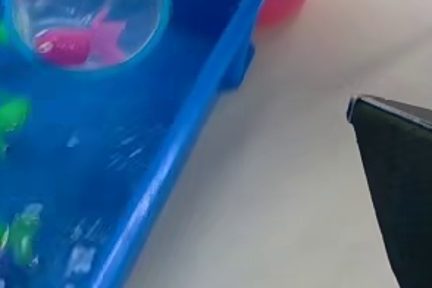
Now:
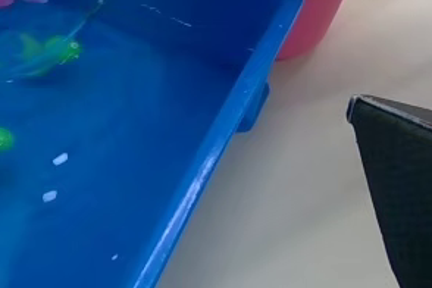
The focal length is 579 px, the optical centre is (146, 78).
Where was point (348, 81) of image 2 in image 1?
[332, 45]
